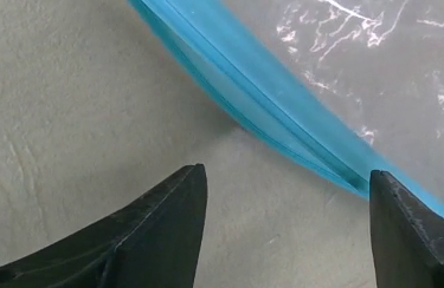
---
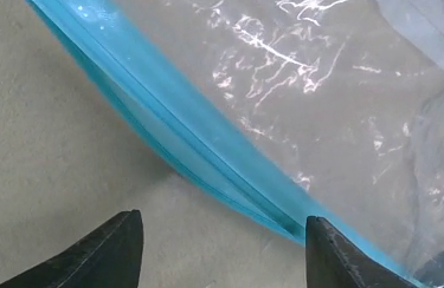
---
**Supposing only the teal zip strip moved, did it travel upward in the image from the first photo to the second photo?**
no

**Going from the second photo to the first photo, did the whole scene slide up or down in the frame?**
up

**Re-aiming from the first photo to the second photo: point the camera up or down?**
up

